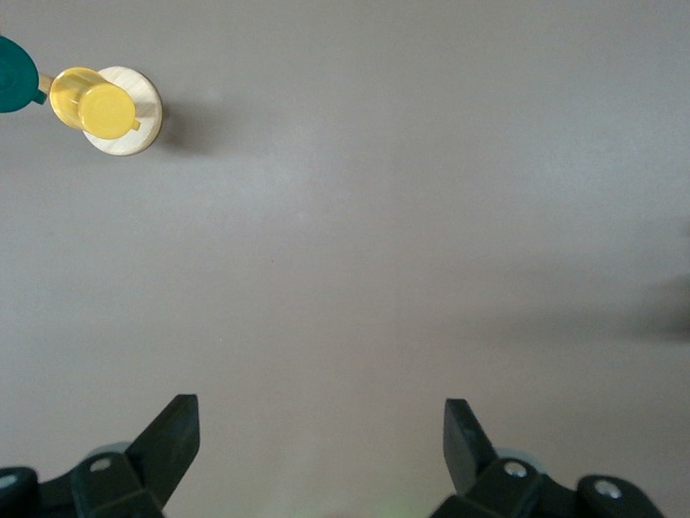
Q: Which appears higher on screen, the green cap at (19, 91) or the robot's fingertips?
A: The green cap at (19, 91).
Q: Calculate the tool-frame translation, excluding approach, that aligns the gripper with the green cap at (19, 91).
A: Left: 0.291 meters / up: 0.200 meters.
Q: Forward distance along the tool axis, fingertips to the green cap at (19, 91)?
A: 0.234 meters.
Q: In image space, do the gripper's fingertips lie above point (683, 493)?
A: Yes.
